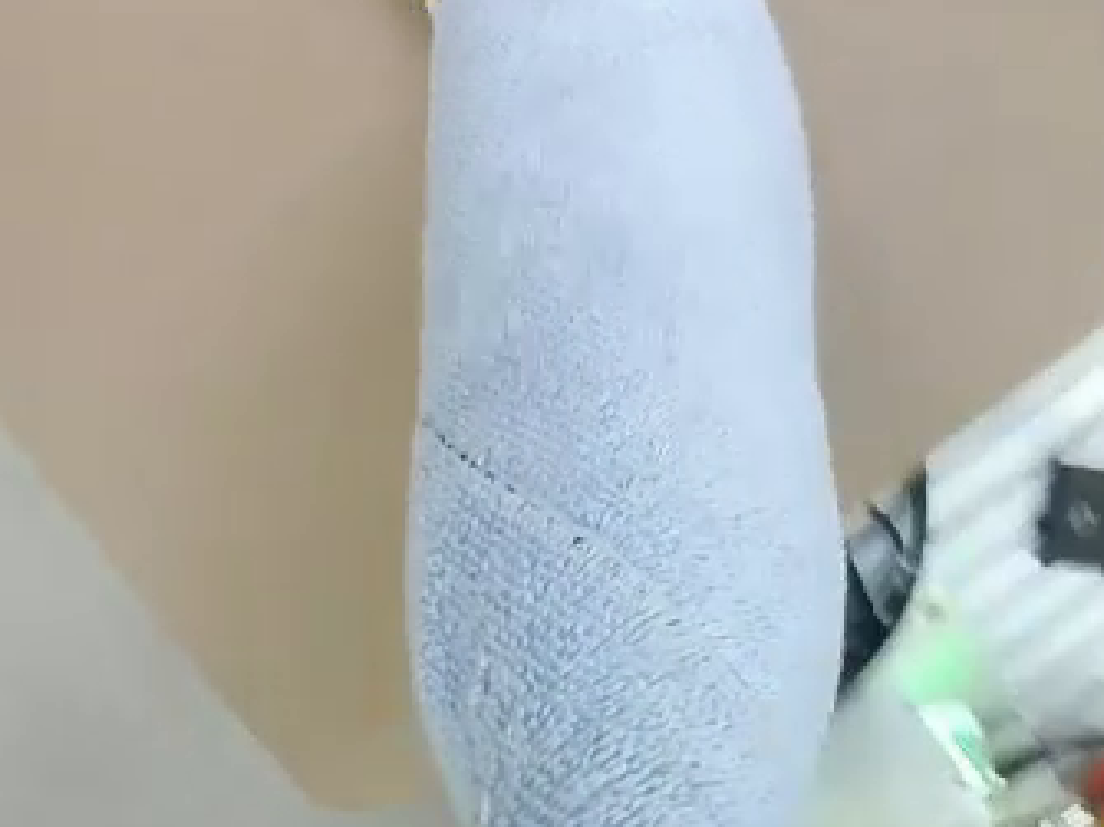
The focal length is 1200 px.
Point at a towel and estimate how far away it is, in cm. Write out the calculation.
Position in the image: (627, 532)
Opposite edges: (410, 568), (838, 568)
Apparent span = 838 - 410 = 428 px
True span ~ 5.2 cm
Distance = focal length * true span / apparent span = 1200 * 5.2 / 428 = 14.6 cm
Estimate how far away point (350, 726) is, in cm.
53.7
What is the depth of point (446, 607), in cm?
14.0
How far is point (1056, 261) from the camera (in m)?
0.475
